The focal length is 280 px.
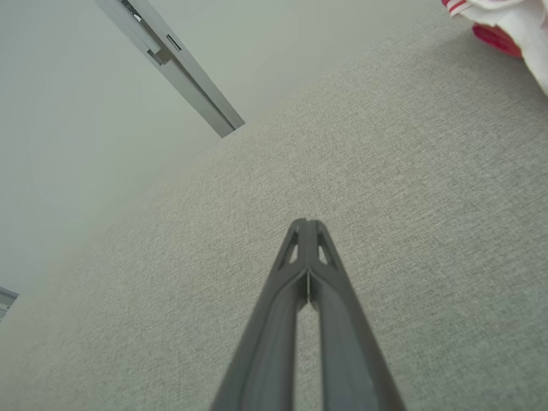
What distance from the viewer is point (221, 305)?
20.8cm

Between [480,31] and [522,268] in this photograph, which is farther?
[480,31]

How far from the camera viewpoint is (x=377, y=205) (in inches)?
7.03

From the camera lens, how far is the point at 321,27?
60.0 cm

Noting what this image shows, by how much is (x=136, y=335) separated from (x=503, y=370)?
0.869 feet

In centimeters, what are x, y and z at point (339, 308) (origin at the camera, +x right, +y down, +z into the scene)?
(1.6, 2.5, 6.7)

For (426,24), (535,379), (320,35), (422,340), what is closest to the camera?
(535,379)

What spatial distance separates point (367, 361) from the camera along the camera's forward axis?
0.181ft

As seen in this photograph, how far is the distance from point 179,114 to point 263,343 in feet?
2.358

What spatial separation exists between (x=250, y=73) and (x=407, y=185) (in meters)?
0.576

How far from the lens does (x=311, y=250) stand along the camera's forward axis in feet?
0.285

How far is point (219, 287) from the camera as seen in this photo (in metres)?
0.221

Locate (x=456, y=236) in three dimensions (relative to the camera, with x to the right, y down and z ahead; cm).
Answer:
(9.6, 1.6, 14.0)

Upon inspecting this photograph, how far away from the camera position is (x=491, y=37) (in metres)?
0.185

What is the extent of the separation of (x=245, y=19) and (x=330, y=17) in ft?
0.588

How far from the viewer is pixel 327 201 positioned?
20.6cm

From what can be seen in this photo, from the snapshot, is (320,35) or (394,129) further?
(320,35)

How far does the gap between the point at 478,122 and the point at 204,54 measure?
1.957 feet

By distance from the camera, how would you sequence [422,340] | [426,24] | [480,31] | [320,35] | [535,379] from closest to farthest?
[535,379]
[422,340]
[480,31]
[426,24]
[320,35]

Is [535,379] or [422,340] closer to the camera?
[535,379]

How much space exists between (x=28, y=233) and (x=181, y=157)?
50.9 cm

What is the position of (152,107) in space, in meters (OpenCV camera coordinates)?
(-0.284, -0.230, 0.679)

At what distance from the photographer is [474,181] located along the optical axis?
150 mm
